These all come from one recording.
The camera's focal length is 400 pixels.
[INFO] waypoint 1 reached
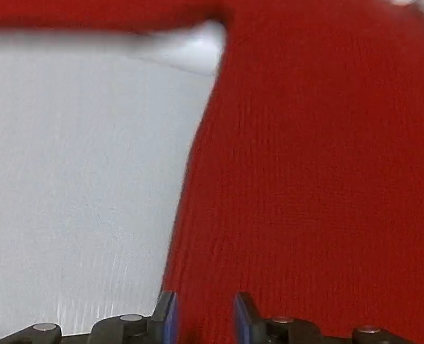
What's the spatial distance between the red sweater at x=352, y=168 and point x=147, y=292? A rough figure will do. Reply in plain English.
As the crow flies, the red sweater at x=352, y=168 to point x=147, y=292 is 185 mm.
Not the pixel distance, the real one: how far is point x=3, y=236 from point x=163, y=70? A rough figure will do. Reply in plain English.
Point x=3, y=236 and point x=163, y=70 sit about 168 mm from each other.
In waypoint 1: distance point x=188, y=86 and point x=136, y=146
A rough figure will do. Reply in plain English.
The distance of point x=188, y=86 from point x=136, y=146 is about 68 mm.
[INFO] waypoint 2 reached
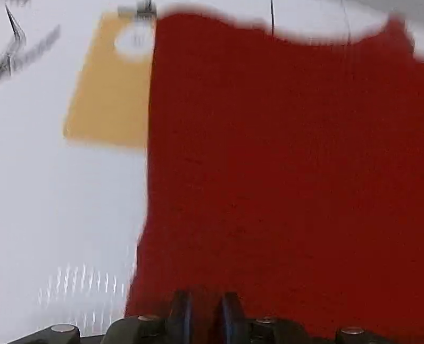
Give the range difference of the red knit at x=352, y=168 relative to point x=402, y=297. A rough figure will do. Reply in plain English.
The front-to-back separation from point x=402, y=297 back to the red knit at x=352, y=168 is 31 mm.
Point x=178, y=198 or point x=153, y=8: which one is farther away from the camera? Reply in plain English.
Of the pair point x=178, y=198 and point x=153, y=8, the one farther out is point x=153, y=8.
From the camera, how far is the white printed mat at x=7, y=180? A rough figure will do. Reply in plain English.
The white printed mat at x=7, y=180 appears at a camera distance of 194 mm.
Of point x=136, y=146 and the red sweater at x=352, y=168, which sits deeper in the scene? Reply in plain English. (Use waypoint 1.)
Of point x=136, y=146 and the red sweater at x=352, y=168, the one with the larger depth is the red sweater at x=352, y=168.
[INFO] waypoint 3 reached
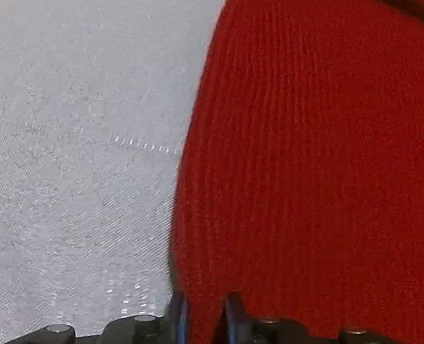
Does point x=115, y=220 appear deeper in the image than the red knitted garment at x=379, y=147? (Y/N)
N
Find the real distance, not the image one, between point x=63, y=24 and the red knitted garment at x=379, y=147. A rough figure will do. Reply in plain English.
In the real scene, point x=63, y=24 and the red knitted garment at x=379, y=147 are separated by 215 mm, point to point.
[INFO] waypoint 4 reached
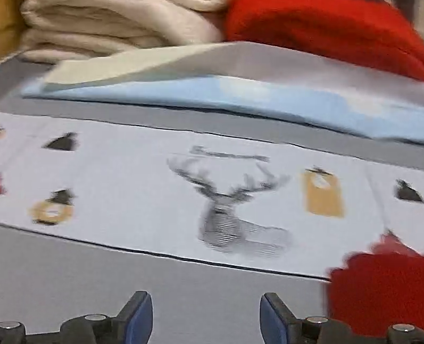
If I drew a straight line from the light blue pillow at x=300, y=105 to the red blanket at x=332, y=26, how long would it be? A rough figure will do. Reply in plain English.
The actual distance between the light blue pillow at x=300, y=105 and the red blanket at x=332, y=26 is close to 213 mm.
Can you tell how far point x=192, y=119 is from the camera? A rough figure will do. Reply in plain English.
The distance between the lens and point x=192, y=119 is 773 mm.
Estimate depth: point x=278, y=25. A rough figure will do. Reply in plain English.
The range from the camera to point x=278, y=25 is 859 mm.
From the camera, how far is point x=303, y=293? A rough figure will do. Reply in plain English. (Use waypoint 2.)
The photo places point x=303, y=293 at a depth of 173 mm.
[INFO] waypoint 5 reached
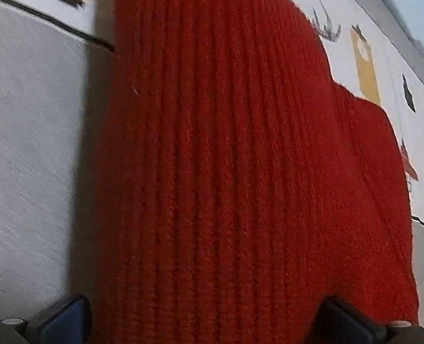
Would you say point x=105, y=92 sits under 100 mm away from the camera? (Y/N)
N
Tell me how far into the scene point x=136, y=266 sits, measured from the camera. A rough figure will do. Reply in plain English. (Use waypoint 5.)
The photo places point x=136, y=266 at a depth of 129 mm.
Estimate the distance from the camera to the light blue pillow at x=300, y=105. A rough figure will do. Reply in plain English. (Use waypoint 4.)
The camera is separated from the light blue pillow at x=300, y=105 by 837 mm.
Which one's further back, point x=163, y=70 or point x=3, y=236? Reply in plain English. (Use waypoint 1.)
From the camera's viewpoint, the farther of point x=163, y=70 and point x=3, y=236 is point x=163, y=70.
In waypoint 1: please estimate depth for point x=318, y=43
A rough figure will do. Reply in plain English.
The z-distance from the camera to point x=318, y=43 is 360 mm.
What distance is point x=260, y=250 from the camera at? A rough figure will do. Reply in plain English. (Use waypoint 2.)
The camera sees point x=260, y=250 at a depth of 179 mm.
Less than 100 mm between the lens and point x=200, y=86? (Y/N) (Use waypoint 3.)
N
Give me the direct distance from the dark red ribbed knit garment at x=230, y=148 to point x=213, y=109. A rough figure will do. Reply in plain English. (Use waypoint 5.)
In the real scene, the dark red ribbed knit garment at x=230, y=148 and point x=213, y=109 are separated by 16 mm, point to point.
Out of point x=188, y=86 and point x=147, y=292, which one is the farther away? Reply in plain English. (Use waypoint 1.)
Of point x=188, y=86 and point x=147, y=292, the more remote from the camera is point x=188, y=86.
